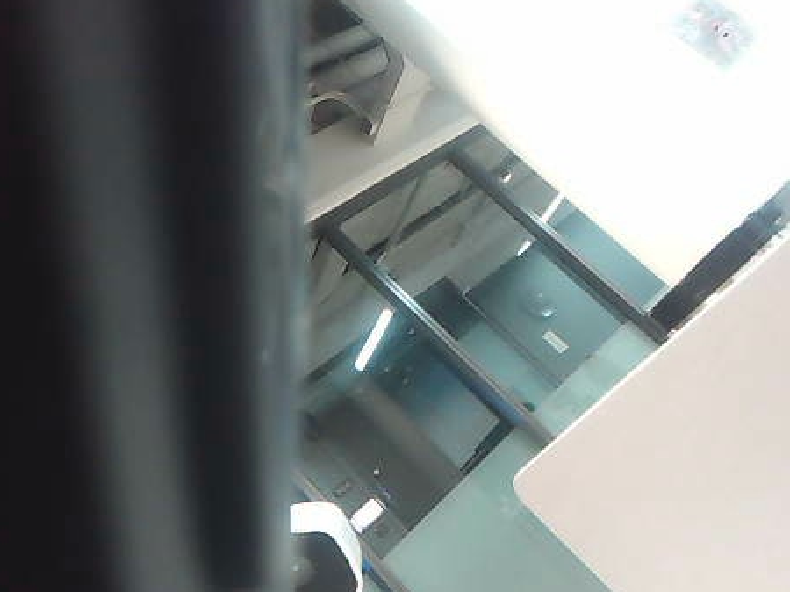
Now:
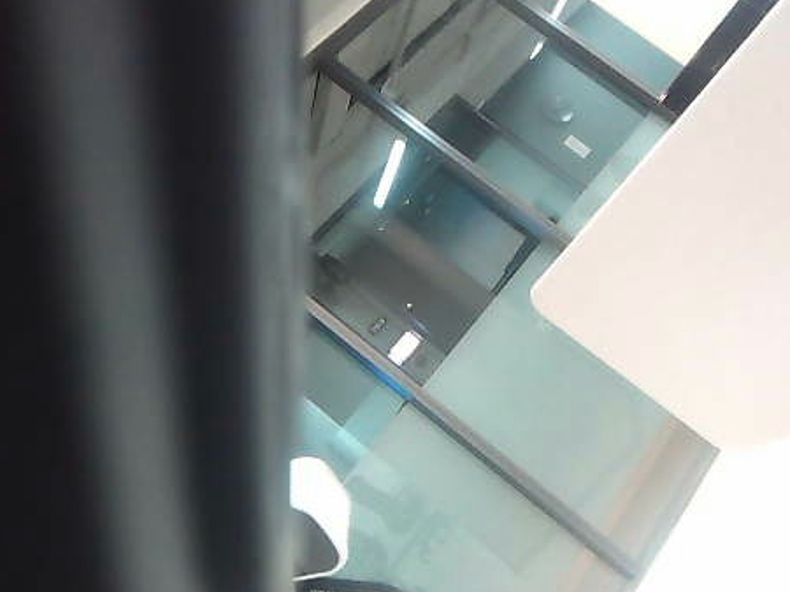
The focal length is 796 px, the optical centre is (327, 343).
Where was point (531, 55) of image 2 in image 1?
[518, 251]
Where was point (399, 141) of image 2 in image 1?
[387, 310]
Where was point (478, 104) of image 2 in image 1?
[465, 289]
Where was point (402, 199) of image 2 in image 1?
[383, 366]
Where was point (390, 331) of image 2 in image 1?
[355, 495]
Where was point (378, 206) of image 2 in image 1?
[359, 369]
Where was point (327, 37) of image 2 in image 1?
[333, 208]
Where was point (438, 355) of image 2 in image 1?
[400, 528]
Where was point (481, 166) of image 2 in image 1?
[463, 345]
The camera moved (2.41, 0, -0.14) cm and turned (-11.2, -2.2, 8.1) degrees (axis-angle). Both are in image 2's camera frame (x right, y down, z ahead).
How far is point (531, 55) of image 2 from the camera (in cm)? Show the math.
In image 1: (518, 251)
Lens distortion: small
Corrected for the turn = (518, 251) rotated by (11.2, 2.2, -8.1) degrees = (533, 56)
Shift in x = 533 - 531 = 2 px, too small to triangulate
Depth ≈ 418.4 cm
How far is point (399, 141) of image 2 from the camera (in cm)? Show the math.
In image 1: (387, 310)
Lens distortion: small
Corrected for the turn = (387, 310) rotated by (11.2, 2.2, -8.1) degrees = (403, 140)
Shift in x = 403 - 399 = 4 px, too small to triangulate
Depth ≈ 410.6 cm
